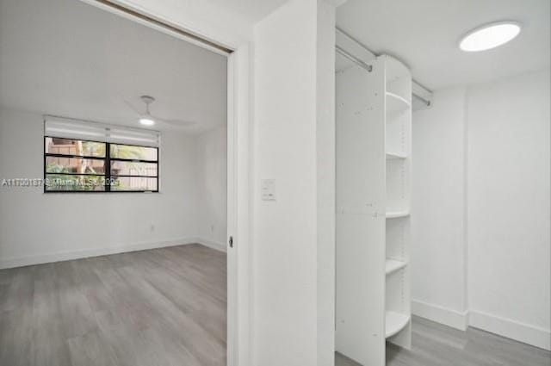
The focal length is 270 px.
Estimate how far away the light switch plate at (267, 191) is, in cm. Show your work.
Opposite edges: (268, 179), (268, 201)
True size: about 12.6 cm
Apparent size = 201 - 179 = 22 px
Depth = focal length * true size / apparent size = 270 * 12.6 / 22 = 154.6 cm
